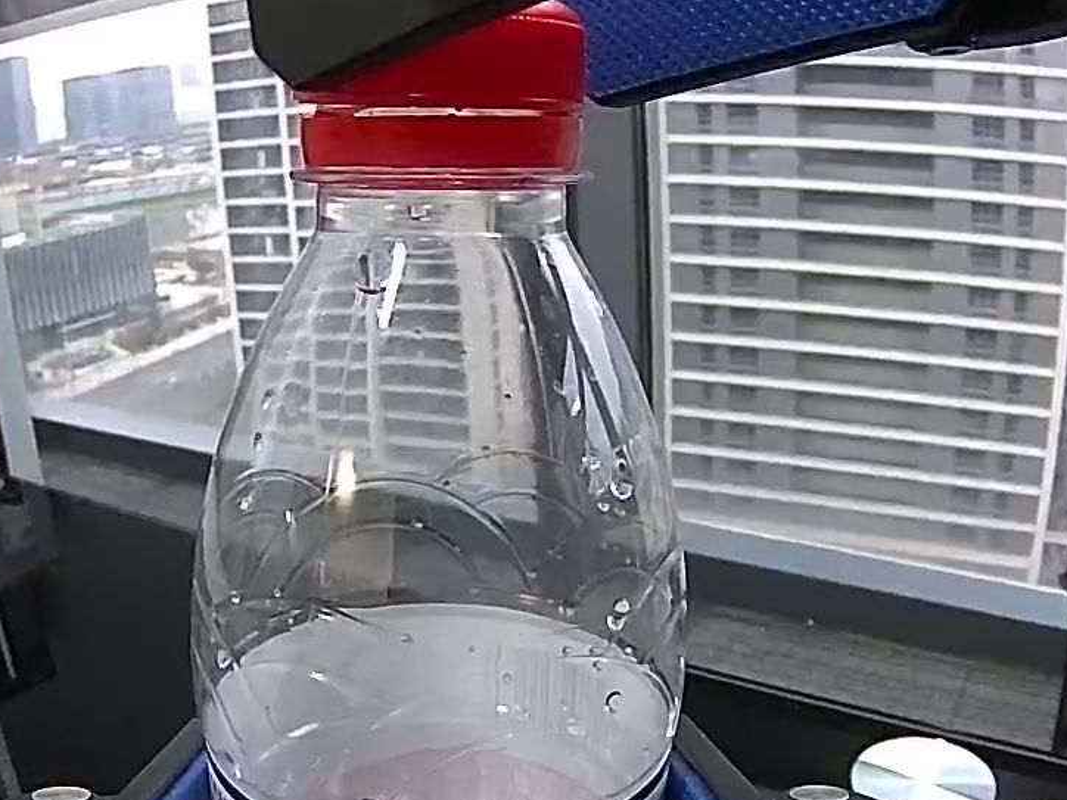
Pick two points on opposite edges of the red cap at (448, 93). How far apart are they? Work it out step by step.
Actual size ≈ 3.0 cm
Edge pixels: (305, 93), (584, 93)
Apparent size = 584 − 305 = 279 px
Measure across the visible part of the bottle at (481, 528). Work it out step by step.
Actual size ≈ 4.8 cm
Edge pixels: (202, 528), (675, 528)
Apparent size = 675 − 202 = 473 px
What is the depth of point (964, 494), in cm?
113.4
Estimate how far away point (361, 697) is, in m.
0.10
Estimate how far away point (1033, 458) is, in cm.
107.5
